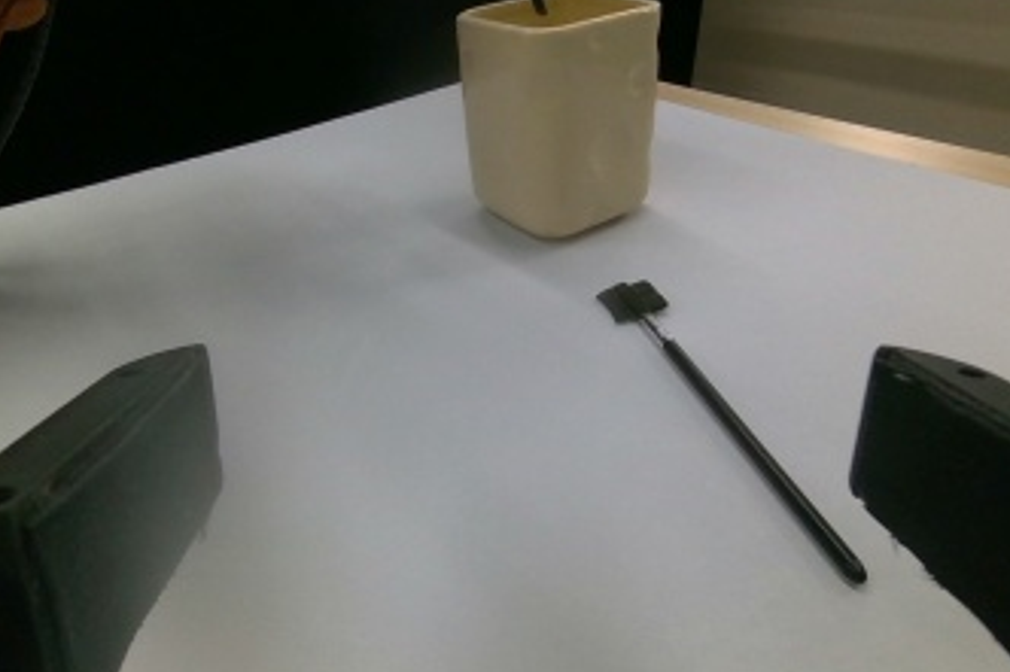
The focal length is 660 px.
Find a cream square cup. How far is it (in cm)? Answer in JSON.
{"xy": [558, 68], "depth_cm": 30.1}
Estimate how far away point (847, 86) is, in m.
1.380
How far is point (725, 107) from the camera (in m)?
0.559
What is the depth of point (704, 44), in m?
1.587
